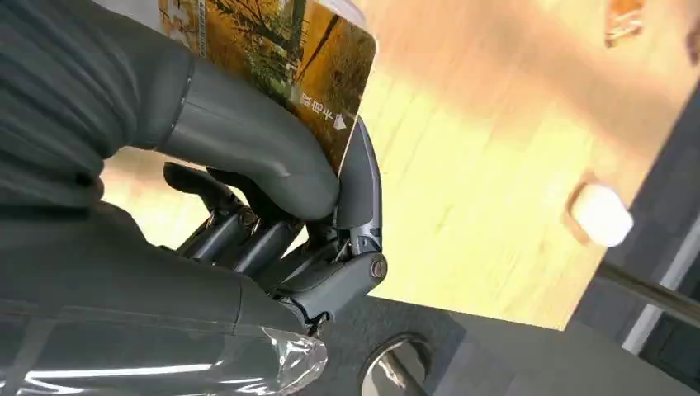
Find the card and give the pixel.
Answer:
[272,57]

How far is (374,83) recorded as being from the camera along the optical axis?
0.242 metres
